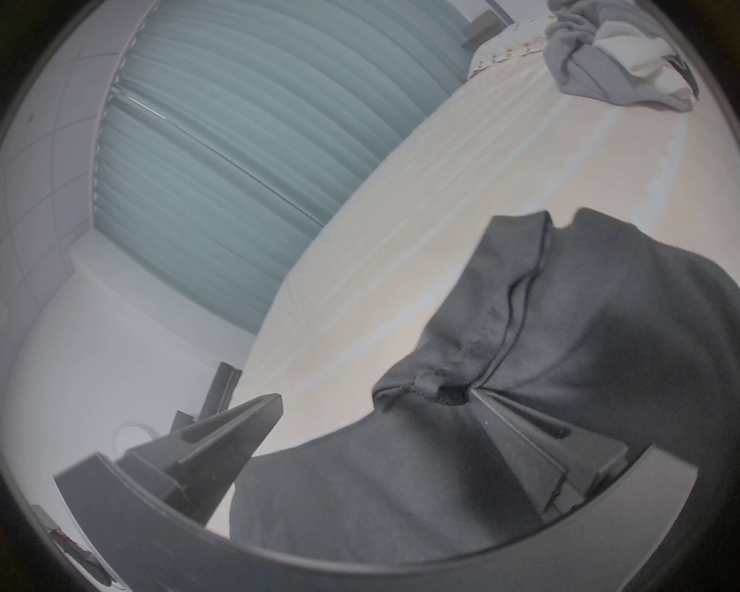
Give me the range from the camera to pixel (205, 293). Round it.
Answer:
167 cm
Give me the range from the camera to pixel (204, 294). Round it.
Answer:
167 cm
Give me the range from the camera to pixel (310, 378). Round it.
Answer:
23 cm
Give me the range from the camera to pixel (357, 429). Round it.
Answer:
12 cm
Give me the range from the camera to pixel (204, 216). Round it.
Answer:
122 cm
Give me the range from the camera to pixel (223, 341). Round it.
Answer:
186 cm
